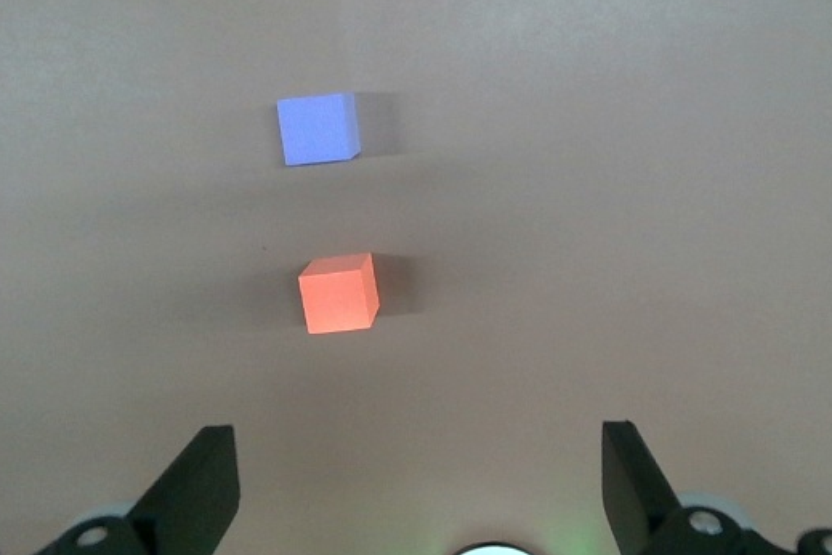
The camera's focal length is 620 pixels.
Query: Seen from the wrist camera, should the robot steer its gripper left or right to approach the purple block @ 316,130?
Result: left
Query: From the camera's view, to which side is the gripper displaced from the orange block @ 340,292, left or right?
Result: right
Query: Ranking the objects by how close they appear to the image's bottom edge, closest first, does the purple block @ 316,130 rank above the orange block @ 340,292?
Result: no
